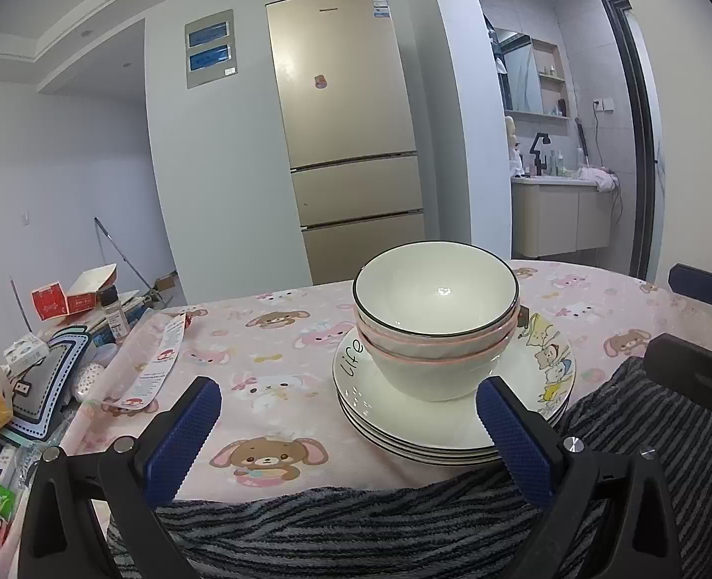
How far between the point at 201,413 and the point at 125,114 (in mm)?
3992

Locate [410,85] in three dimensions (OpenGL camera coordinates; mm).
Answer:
(327, 1193, -1493)

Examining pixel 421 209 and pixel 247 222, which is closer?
pixel 421 209

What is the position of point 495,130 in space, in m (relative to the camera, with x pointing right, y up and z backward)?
(0.662, 0.746, -1.199)

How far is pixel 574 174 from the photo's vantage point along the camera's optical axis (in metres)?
1.51

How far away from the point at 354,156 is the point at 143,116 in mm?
3445

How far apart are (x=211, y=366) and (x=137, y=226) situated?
3.41 m

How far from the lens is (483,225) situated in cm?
137.9

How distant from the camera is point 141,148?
9.010ft

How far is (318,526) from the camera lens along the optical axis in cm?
12.6

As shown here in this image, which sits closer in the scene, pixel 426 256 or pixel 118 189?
pixel 426 256

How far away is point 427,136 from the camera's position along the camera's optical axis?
1621mm

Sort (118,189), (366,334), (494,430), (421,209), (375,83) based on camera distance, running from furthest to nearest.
(118,189)
(421,209)
(375,83)
(366,334)
(494,430)

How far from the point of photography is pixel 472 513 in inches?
5.10

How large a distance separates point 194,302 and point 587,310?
2.09 metres

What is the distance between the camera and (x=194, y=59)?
1271 mm

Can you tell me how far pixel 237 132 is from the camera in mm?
1508

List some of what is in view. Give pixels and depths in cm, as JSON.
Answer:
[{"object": "tall champagne-gold three-door refrigerator", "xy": [344, 121], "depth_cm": 109.4}, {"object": "cream vanity cabinet", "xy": [557, 218], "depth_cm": 137.6}]
